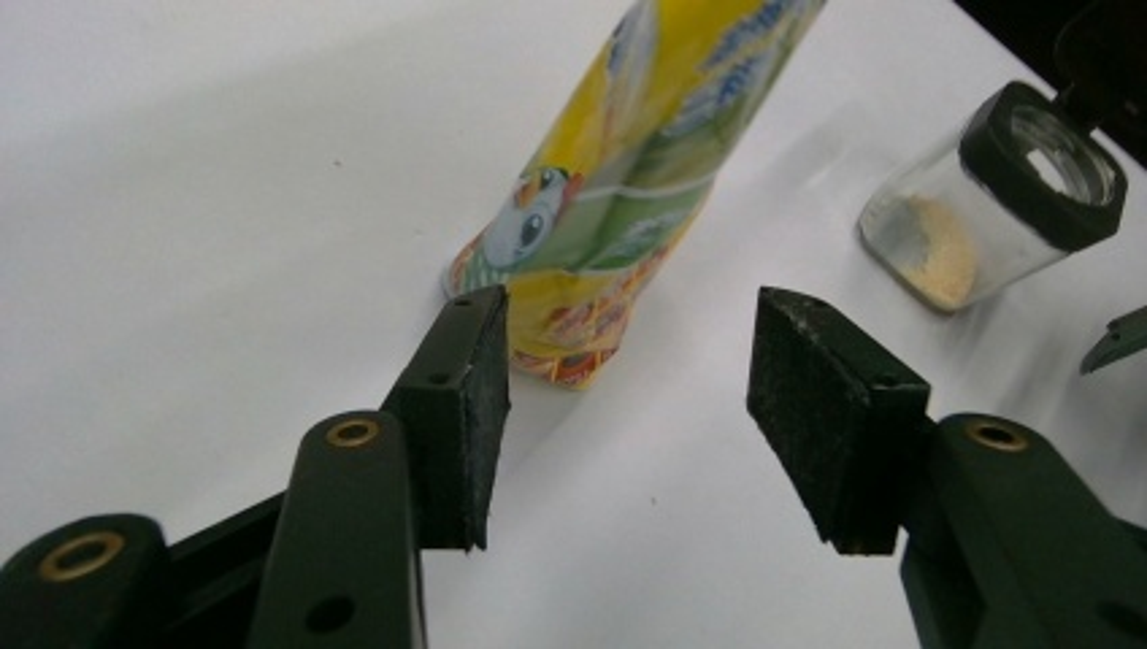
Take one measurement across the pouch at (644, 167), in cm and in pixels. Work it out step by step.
True size ≈ 4.5 cm
Edge pixels: (559, 116), (703, 203)
Apparent size = sqrt((703 - 559)^2 + (203 - 116)^2) = 168 px
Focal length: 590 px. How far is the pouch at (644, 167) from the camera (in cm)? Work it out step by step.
Distance = focal length * true size / apparent size = 590 * 4.5 / 168 = 15.8 cm
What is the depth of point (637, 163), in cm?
14.7
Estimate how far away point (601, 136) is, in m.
0.148
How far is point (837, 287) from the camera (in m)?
0.299
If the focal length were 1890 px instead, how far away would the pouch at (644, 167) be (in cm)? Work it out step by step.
Distance = focal length * true size / apparent size = 1890 * 4.5 / 168 = 50.6 cm
